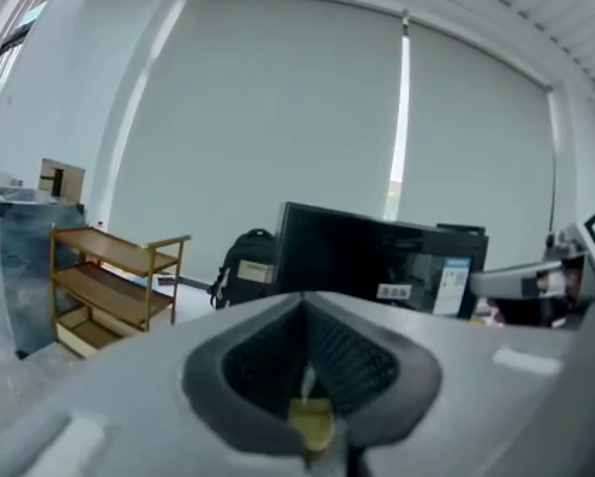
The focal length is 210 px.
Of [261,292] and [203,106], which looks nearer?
[261,292]

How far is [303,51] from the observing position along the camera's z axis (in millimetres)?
1109

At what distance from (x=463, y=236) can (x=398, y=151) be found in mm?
1099

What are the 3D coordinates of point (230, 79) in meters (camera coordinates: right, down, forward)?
(-0.459, -1.042, 1.126)

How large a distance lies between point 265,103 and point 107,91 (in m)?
1.12

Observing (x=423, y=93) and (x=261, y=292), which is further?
(x=423, y=93)

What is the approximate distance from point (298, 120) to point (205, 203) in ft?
2.60

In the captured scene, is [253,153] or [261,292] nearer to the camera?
[261,292]

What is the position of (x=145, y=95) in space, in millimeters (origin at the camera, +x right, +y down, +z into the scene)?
(-1113, -972, 1100)

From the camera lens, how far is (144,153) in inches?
46.06

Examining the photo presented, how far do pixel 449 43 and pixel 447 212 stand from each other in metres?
1.43

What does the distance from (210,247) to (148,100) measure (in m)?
1.15

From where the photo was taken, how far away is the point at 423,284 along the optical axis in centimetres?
34.7

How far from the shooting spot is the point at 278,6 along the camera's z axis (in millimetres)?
1031

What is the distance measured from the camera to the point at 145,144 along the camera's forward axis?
1.16m

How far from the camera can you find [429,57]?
109.4cm

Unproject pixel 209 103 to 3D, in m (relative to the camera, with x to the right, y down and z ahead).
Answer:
(-0.591, -0.863, 1.146)

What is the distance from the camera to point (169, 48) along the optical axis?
1049mm

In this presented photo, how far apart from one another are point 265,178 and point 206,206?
41.5 centimetres

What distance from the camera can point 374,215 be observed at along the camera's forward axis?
1.29 meters

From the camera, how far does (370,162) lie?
1237 mm
